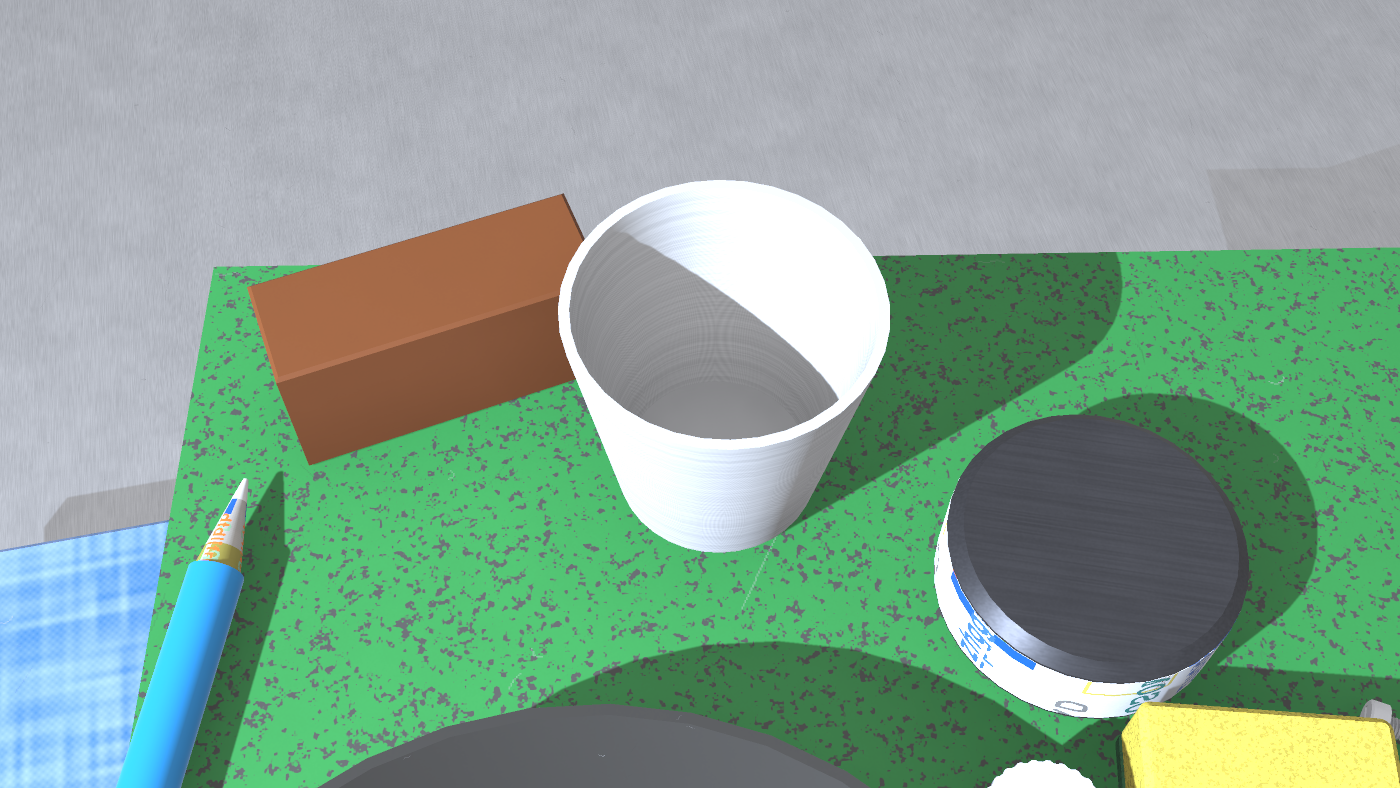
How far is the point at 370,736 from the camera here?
0.431 m

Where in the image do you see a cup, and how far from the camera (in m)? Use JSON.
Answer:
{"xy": [722, 353], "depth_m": 0.483}

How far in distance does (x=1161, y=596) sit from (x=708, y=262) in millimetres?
160

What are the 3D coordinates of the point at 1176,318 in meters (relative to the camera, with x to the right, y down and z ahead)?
(0.160, -0.025, 0.514)

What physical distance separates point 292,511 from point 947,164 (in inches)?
49.37

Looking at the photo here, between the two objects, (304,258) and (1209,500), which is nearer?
(1209,500)

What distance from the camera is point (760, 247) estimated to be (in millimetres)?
448

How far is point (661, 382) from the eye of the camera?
0.484m

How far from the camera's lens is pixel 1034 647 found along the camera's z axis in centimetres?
41.3

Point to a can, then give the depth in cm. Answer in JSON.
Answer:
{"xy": [1089, 565], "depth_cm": 42.5}

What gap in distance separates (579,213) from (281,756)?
1.193 m

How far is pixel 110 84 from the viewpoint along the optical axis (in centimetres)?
167.4

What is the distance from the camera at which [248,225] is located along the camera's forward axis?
1.570m

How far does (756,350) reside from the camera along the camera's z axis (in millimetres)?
479

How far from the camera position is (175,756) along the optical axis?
0.414 metres

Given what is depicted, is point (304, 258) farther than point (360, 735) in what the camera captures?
Yes

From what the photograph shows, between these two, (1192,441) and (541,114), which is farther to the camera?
(541,114)

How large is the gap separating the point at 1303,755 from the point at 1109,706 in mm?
51

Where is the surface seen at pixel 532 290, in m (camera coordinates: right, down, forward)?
(-0.050, -0.031, 0.456)
